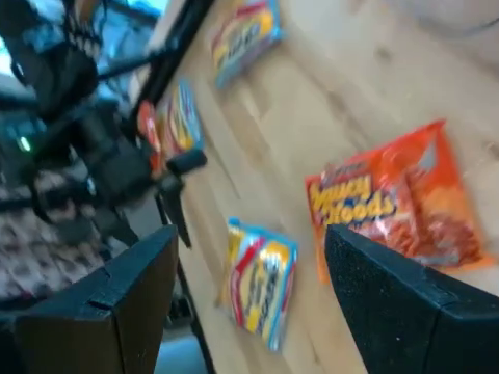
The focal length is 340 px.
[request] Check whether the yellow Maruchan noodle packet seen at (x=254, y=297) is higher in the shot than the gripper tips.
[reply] No.
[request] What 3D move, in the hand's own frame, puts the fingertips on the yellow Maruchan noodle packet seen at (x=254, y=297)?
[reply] The gripper should go 21 mm right, 215 mm down and 241 mm forward.
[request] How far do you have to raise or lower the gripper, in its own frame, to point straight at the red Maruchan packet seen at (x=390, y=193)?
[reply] The TCP, moving up or down in the tool frame to center on the red Maruchan packet seen at (x=390, y=193), needs to go 54 mm down.
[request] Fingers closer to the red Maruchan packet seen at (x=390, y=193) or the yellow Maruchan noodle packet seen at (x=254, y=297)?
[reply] That would be the red Maruchan packet.
